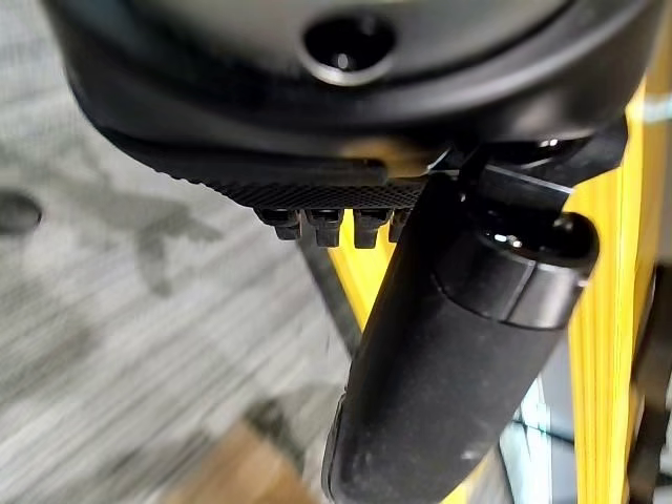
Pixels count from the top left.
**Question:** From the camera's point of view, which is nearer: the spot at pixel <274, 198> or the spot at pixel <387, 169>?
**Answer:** the spot at pixel <387, 169>

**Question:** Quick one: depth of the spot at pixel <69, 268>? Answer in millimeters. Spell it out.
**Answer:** four hundred ninety-six millimetres

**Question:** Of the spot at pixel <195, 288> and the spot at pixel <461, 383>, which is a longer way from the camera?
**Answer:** the spot at pixel <195, 288>

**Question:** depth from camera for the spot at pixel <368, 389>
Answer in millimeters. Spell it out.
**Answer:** ninety-six millimetres

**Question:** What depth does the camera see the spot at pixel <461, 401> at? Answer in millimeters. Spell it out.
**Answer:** eighty-four millimetres

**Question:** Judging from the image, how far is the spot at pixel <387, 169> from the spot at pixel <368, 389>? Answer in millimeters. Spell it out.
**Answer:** sixty-four millimetres

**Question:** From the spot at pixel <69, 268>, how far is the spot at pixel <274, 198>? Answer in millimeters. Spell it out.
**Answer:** five hundred eighty millimetres

